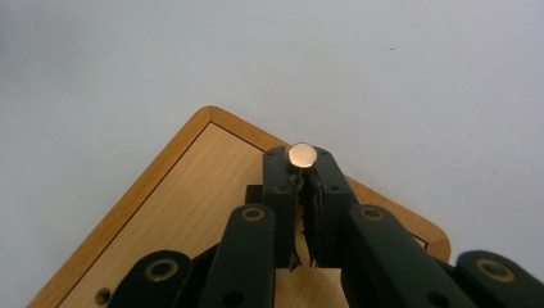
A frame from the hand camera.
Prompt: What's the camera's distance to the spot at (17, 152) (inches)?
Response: 5.7 in

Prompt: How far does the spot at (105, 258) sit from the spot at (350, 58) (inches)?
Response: 6.6 in

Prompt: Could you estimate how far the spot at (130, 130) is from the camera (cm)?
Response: 15.2 cm

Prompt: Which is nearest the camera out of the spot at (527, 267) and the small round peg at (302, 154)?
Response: the small round peg at (302, 154)

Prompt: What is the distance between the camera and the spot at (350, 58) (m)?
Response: 0.177 m

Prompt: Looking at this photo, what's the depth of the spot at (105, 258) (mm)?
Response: 108 mm

